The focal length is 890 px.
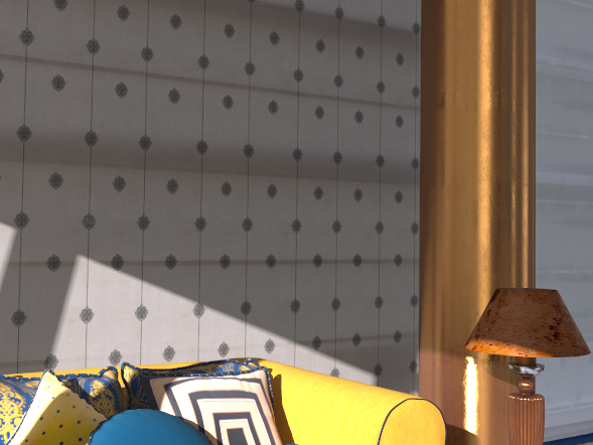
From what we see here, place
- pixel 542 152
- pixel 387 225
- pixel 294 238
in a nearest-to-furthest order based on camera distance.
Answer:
1. pixel 294 238
2. pixel 387 225
3. pixel 542 152

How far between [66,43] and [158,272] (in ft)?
4.21

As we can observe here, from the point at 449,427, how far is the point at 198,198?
6.31ft

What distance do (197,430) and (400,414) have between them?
2.11 feet

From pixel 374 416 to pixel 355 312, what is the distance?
2.72 meters

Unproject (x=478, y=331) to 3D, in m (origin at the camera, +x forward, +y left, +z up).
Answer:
(3.27, -0.66, -0.39)

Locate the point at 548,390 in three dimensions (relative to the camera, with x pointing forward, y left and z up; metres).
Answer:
(6.46, -1.79, -1.19)

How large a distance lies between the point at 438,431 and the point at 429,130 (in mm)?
1423

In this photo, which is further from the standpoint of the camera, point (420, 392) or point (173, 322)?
point (173, 322)

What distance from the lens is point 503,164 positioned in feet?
12.3

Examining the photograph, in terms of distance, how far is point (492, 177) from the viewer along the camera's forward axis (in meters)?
3.73

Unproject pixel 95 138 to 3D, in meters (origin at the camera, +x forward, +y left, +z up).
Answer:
(4.56, 1.04, 0.43)

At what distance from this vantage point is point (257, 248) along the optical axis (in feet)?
16.9

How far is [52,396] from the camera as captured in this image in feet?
8.82

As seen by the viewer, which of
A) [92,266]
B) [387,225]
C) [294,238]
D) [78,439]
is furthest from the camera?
[387,225]

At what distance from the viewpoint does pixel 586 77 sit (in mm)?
6755

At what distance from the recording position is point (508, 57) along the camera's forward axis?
3.75m

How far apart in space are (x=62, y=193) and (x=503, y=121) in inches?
85.8

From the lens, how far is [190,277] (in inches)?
193

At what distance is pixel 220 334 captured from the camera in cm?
501

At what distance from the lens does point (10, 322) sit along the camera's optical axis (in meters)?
4.30

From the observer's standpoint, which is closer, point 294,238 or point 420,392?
point 420,392
